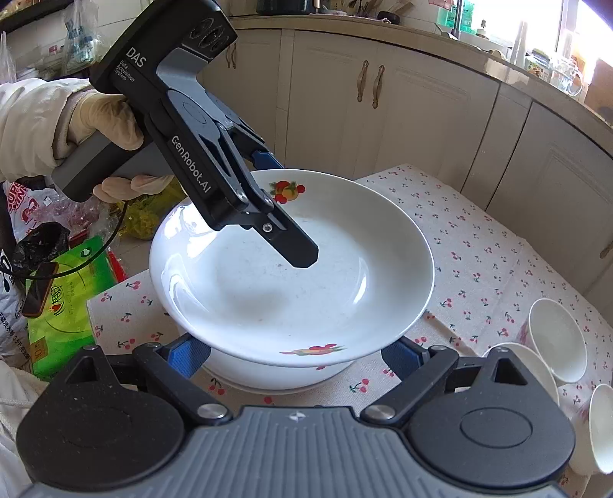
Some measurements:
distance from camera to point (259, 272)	165 mm.
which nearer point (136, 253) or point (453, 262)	Point (453, 262).
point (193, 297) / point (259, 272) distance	42 mm.
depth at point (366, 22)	572 mm.
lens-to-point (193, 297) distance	138 mm.
